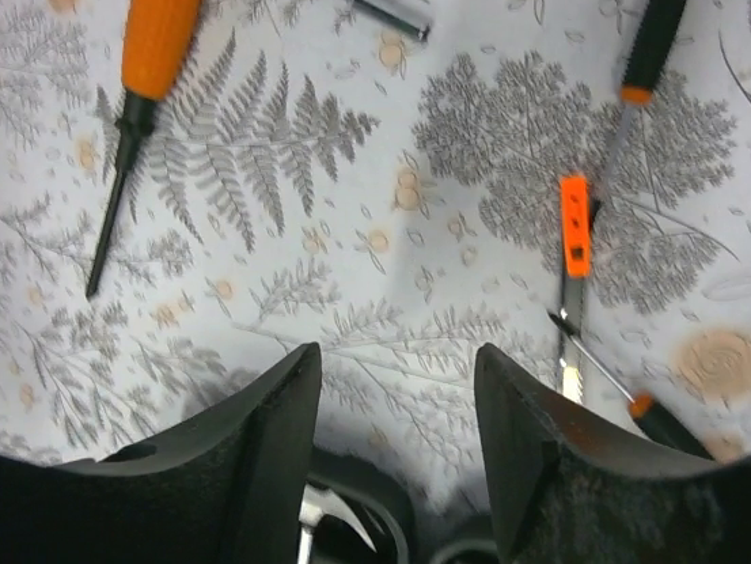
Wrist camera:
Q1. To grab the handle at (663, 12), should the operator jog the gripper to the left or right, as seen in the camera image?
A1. Right.

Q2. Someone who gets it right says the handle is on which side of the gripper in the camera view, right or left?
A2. Right.

